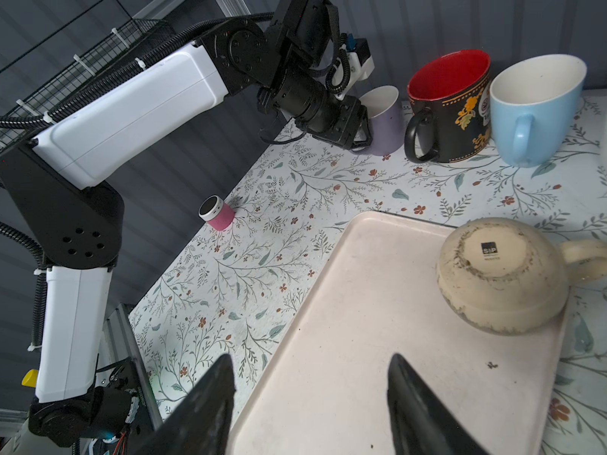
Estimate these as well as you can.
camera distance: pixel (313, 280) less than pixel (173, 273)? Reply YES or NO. YES.
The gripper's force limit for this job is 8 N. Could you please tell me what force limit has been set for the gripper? The gripper's force limit is set to 8 N.
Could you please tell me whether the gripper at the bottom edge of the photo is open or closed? It is open.
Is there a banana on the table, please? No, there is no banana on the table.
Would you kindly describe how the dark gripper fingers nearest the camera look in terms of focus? The gripper fingers nearest the camera look blurry and out of focus.
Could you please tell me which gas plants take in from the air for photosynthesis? Plants take in carbon dioxide for photosynthesis.
